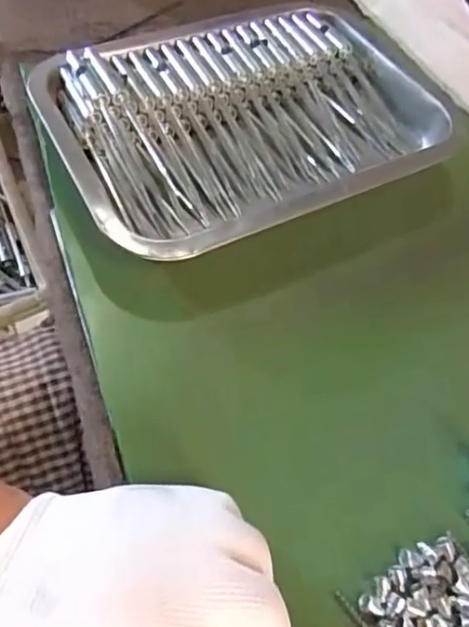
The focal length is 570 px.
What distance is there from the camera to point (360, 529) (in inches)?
11.15

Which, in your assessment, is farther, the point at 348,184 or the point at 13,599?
the point at 348,184

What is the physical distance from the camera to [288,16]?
427mm

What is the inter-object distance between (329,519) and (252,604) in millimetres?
80

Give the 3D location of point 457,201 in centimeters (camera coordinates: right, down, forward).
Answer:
(14.0, -7.1, 36.1)

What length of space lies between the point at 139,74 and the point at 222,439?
245mm

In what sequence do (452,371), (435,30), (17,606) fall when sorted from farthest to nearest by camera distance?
(435,30)
(452,371)
(17,606)

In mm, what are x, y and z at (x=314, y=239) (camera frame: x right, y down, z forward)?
(48, -45, 342)

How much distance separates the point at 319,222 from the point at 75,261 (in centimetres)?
14.8

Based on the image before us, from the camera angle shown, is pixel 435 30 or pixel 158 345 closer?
pixel 158 345

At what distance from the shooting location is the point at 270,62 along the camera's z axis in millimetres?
396

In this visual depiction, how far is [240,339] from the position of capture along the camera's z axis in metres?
0.32

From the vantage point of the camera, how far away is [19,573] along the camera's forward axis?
0.707 ft

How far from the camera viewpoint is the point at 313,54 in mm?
406

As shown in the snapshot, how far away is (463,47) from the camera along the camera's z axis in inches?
18.36

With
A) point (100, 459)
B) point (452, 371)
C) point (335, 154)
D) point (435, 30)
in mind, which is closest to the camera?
point (100, 459)

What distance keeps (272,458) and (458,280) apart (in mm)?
157

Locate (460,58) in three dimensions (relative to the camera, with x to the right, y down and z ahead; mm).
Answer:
(185, -210, 462)

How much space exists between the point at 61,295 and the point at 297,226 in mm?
145

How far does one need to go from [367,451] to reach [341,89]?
0.27m

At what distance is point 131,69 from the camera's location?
0.37 metres

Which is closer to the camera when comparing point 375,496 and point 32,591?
point 32,591

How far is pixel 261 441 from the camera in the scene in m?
0.30
